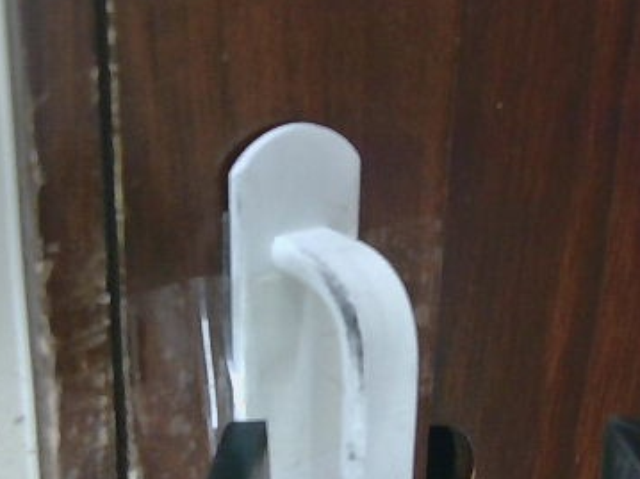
how far ahead of the gripper tips is the handle at pixel 327,414 along its axis
A: 0.02m
B: 0.05m
A: 0.02m
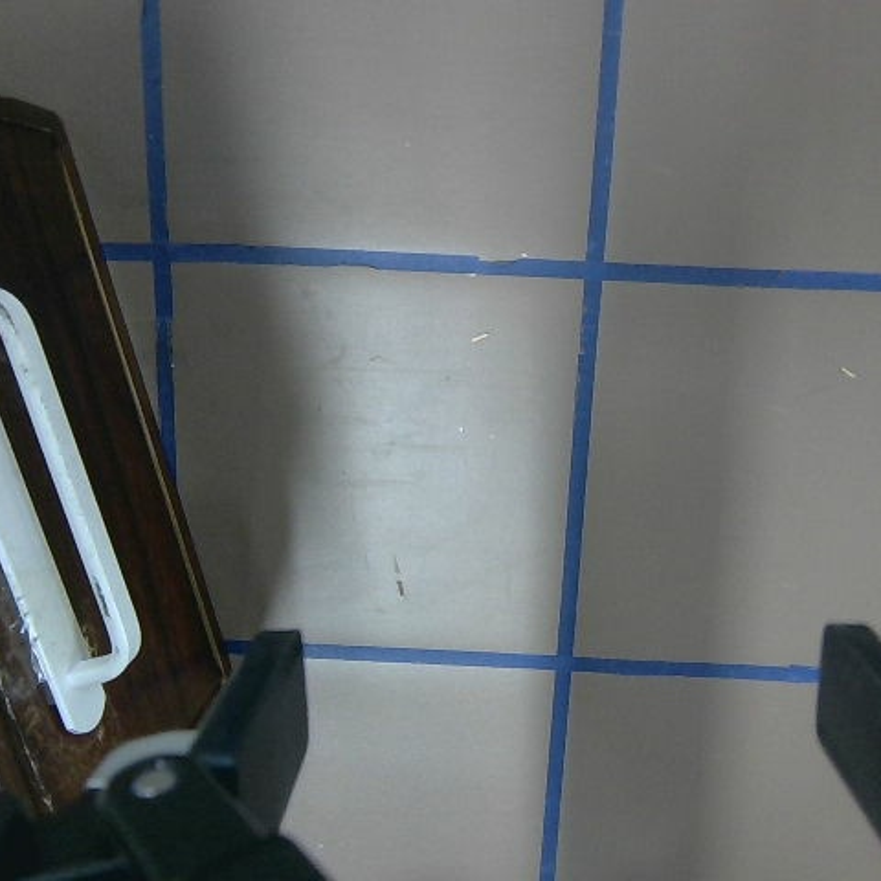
how far ahead of the gripper tips is the handle at pixel 66,459 along its axis
A: 0.17m
B: 0.06m
C: 0.10m
A: 0.17m
